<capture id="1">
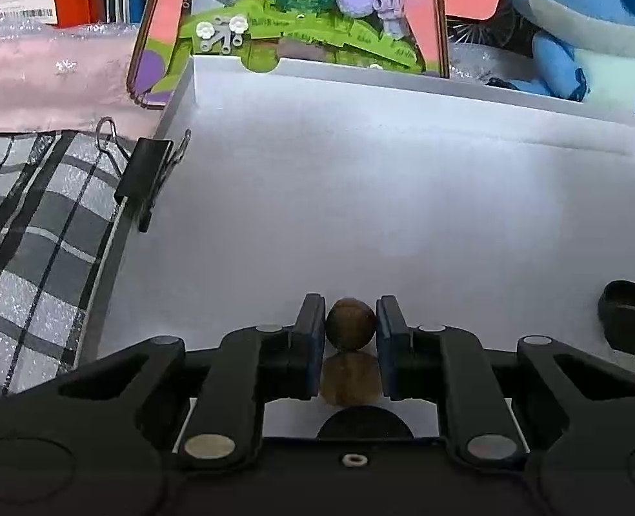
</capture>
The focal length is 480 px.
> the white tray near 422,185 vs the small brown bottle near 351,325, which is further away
Probably the white tray.
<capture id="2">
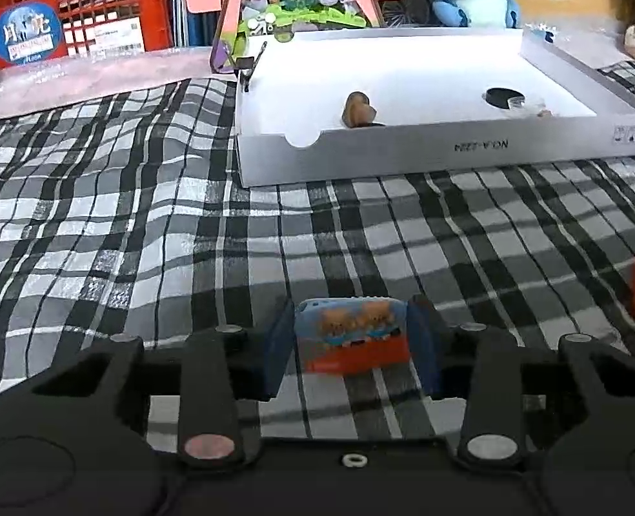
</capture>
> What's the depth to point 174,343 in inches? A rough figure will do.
Roughly 8 inches.
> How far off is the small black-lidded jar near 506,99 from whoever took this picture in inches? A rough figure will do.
Looks like 14 inches.
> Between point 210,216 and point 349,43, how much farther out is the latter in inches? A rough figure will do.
Roughly 7 inches farther from the camera.
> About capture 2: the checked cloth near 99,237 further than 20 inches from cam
nope
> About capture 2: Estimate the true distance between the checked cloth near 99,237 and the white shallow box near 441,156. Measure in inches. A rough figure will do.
Around 8 inches, point to point.
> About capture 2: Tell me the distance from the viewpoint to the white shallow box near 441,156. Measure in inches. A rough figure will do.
11 inches.
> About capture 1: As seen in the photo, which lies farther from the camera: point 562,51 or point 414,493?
Point 562,51 is the more distant one.
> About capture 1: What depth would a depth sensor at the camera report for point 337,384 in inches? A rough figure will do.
About 6 inches from the camera.
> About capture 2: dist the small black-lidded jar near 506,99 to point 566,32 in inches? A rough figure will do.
12 inches or so.
